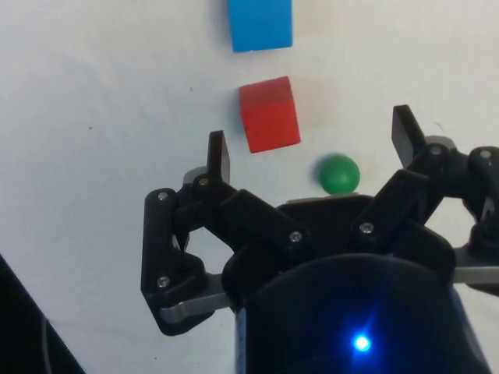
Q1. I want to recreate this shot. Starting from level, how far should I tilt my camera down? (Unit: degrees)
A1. 53 deg

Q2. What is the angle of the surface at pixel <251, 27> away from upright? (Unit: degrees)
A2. 89 deg

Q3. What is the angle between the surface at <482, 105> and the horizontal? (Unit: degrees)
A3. 0 deg

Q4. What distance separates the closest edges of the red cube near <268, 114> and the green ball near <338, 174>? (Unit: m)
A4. 0.059m

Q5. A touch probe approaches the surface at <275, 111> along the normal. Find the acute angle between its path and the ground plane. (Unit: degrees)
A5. 90 deg

